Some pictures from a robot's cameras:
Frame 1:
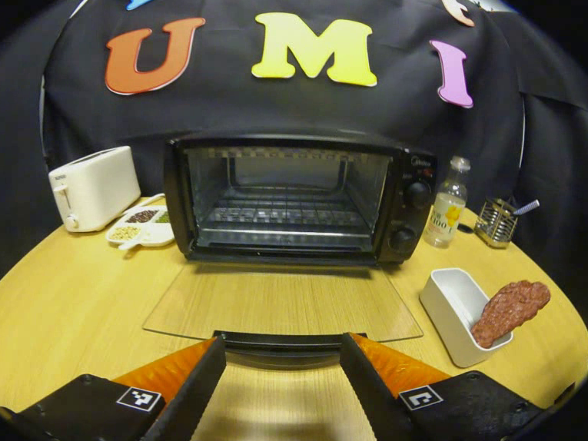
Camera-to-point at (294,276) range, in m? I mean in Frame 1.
I'd estimate 0.315m.
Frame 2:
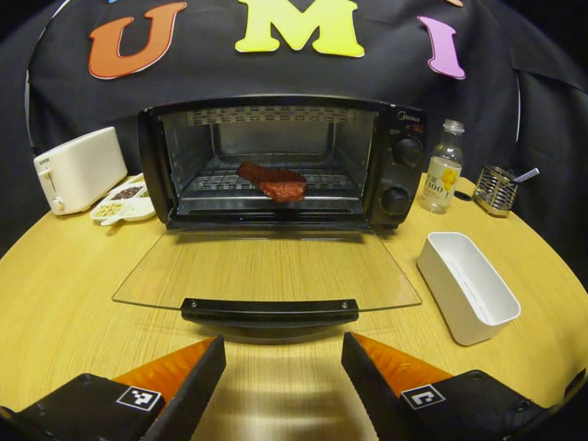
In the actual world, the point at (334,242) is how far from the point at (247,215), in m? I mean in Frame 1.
approx 0.142m
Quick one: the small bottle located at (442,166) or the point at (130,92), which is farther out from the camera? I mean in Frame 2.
It's the point at (130,92).
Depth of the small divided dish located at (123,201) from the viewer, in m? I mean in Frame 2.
Depth: 0.358m.
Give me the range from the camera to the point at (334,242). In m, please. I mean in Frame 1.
It's 0.323m away.
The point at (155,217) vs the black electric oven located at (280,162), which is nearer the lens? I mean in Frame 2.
That's the point at (155,217).
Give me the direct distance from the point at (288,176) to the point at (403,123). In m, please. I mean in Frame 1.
Roughly 0.390m.
